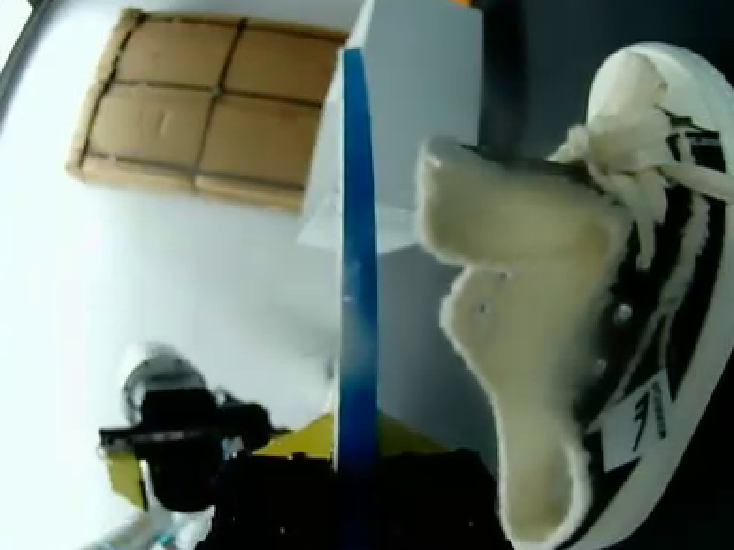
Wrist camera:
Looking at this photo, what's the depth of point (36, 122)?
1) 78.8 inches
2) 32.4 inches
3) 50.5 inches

3)

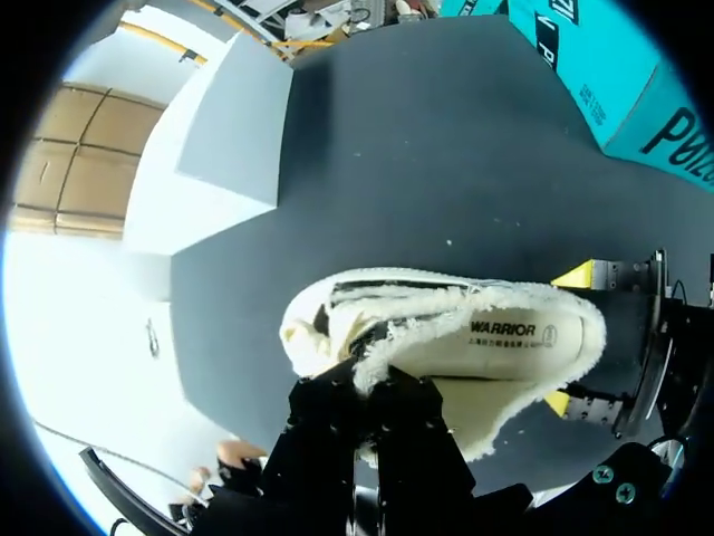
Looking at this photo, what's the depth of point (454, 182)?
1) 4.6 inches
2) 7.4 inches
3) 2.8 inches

2)

